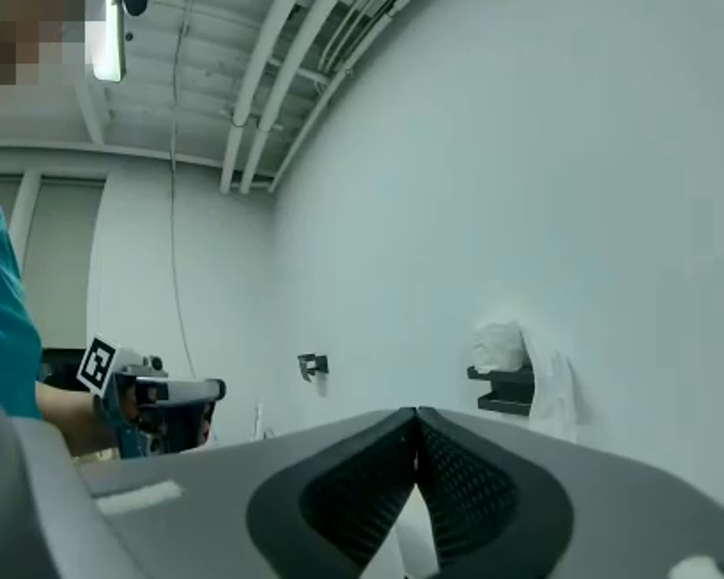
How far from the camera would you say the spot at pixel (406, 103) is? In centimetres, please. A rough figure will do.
Close to 83 cm.
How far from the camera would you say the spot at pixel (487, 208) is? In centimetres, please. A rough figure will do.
Close to 56 cm.
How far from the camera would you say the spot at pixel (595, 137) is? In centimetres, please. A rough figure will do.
Close to 33 cm.
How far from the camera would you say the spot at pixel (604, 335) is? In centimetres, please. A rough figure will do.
Close to 34 cm.
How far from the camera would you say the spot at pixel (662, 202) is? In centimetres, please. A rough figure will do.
Close to 24 cm.
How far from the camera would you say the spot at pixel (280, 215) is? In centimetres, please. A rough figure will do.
Close to 227 cm.
